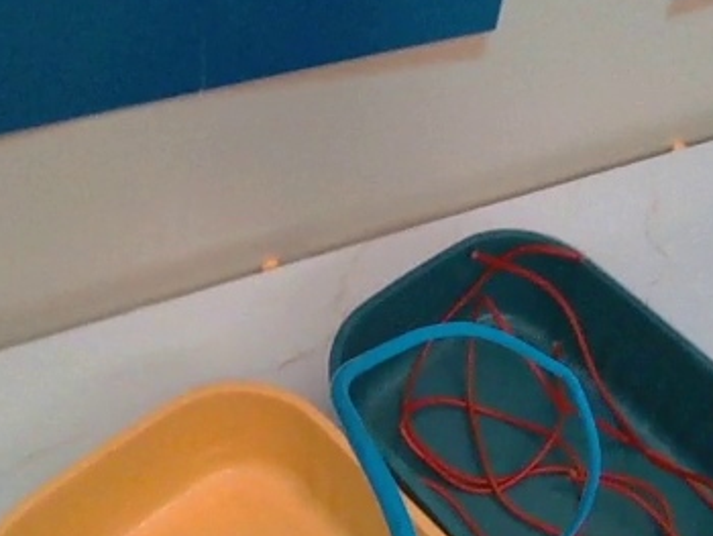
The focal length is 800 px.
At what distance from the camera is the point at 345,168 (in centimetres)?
47.9

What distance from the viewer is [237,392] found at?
14.36 inches

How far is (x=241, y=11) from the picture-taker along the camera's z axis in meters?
0.38

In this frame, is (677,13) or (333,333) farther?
(677,13)

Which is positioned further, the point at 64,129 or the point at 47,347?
the point at 47,347

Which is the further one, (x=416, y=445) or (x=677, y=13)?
(x=677, y=13)

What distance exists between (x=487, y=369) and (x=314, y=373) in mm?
98

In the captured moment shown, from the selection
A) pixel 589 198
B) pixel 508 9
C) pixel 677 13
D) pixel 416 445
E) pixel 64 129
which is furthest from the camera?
pixel 589 198

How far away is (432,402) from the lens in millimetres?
435

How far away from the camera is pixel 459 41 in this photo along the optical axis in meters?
0.44

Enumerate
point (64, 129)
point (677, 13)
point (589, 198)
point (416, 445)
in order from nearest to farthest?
point (64, 129)
point (416, 445)
point (677, 13)
point (589, 198)

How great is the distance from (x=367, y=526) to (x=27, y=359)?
0.694 feet

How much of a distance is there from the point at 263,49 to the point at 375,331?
0.15m

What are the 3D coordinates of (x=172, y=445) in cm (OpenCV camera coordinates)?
(-8.4, 8.1, 36.9)

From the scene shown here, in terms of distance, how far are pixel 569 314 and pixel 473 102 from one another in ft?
0.46

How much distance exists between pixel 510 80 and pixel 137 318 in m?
0.26

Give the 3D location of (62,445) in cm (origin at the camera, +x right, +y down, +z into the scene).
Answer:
(-15.0, 9.1, 41.4)

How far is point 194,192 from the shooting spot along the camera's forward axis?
444 mm

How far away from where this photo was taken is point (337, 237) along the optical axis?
524 mm

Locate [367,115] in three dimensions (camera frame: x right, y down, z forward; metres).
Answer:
(0.007, -0.085, 0.456)

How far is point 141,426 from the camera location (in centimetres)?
35.1

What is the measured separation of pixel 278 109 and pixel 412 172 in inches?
4.49

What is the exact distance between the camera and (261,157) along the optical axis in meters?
0.45
